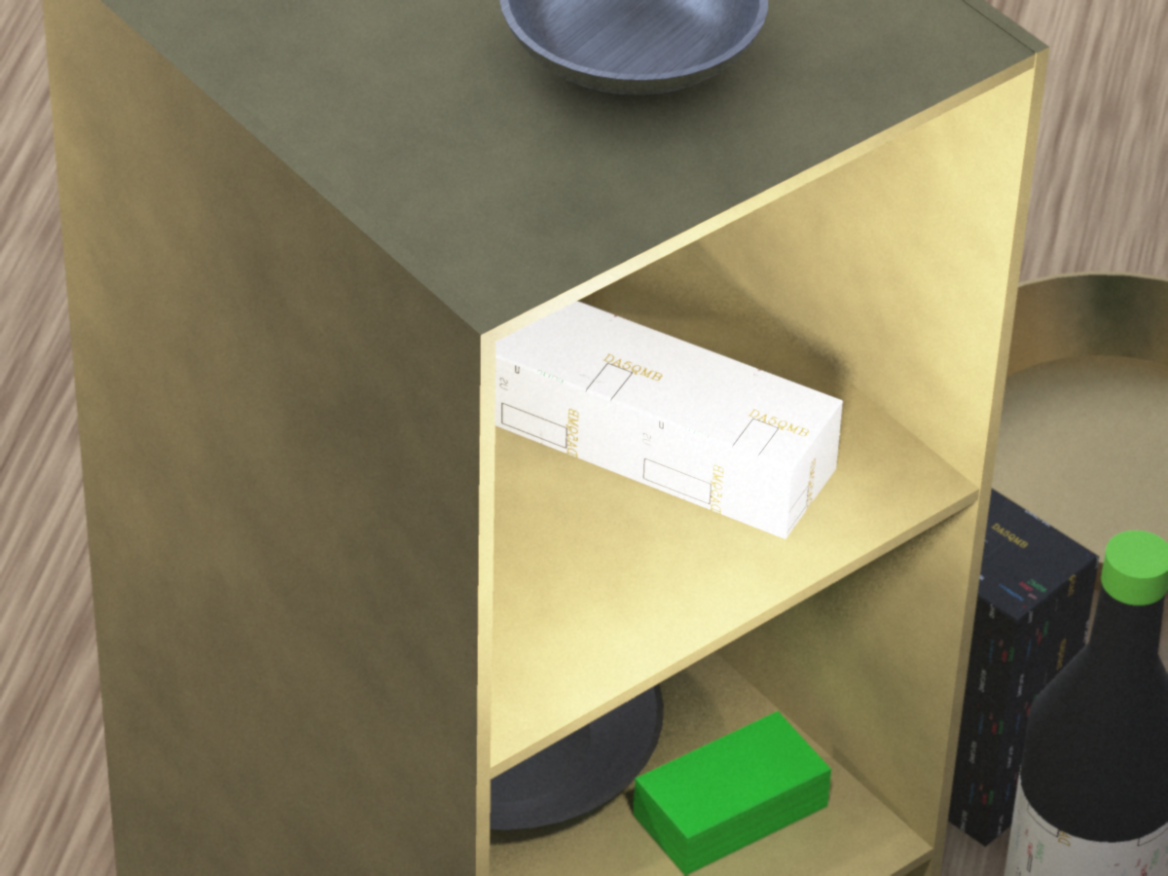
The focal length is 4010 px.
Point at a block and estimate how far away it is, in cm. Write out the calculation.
Pixel: (731, 792)
Endpoints: (648, 832), (814, 751)
Span in pixels = √((814 - 648)² + (832 - 751)²) = 185 px
Actual span ≈ 8.1 cm
Depth = focal length × actual span / span in pixels = 4010 × 8.1 / 185 = 175.6 cm
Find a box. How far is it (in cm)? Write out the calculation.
Pixel: (669, 415)
Endpoints: (638, 480), (689, 344)
Span in pixels = √((689 - 638)² + (480 - 344)²) = 145 px
Actual span ≈ 5.8 cm
Depth = focal length × actual span / span in pixels = 4010 × 5.8 / 145 = 160.4 cm
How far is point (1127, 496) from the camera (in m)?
2.231
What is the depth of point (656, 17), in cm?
145.2
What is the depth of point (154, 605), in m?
1.665
